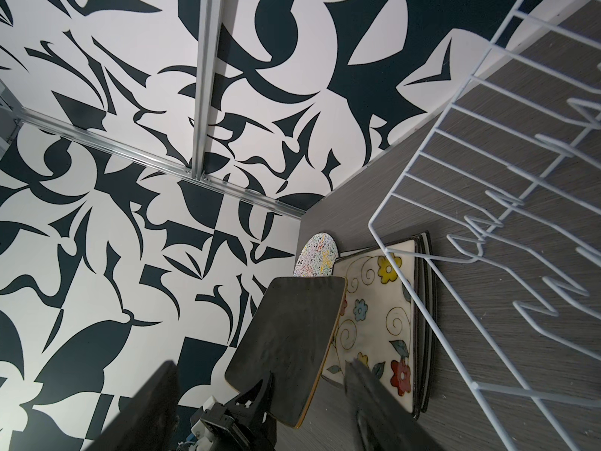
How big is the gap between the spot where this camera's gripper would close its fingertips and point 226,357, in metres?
0.757

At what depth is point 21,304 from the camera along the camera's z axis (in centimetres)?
54.4

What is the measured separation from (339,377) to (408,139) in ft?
1.381

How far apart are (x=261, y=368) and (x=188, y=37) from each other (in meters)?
0.544

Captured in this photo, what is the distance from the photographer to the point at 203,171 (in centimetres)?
81.0

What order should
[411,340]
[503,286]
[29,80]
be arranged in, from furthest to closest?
[29,80] → [411,340] → [503,286]

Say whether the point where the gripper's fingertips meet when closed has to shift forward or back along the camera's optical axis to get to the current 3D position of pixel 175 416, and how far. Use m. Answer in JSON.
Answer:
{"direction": "back", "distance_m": 0.018}

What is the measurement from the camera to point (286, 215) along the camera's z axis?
3.150ft

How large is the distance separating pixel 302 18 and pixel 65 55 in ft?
1.643

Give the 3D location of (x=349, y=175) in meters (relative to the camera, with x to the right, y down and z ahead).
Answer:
(0.127, -0.129, 0.728)

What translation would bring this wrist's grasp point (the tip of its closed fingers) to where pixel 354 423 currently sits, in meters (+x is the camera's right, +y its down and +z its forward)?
(0.035, 0.016, 0.003)

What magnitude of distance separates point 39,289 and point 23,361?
0.163m

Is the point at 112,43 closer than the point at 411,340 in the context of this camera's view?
No

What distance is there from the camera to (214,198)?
855mm

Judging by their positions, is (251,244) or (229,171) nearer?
(229,171)

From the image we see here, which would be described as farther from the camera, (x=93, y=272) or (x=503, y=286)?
(x=93, y=272)

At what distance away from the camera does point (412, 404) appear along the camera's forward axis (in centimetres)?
30.6

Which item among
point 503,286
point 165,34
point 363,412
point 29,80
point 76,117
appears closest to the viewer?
point 363,412

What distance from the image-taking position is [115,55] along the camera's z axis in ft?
1.525

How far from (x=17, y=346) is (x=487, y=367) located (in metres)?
0.931

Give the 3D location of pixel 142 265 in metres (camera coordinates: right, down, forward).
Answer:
(-0.478, 0.113, 0.697)

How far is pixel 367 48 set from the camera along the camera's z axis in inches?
16.92

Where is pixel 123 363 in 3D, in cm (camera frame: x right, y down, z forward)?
(-47.9, 35.2, 61.6)

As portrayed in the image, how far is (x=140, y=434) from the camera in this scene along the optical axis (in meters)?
0.055

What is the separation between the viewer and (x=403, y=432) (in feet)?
0.213

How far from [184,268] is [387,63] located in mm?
702

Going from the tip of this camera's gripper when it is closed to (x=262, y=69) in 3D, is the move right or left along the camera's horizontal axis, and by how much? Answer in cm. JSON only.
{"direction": "left", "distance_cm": 6.0}
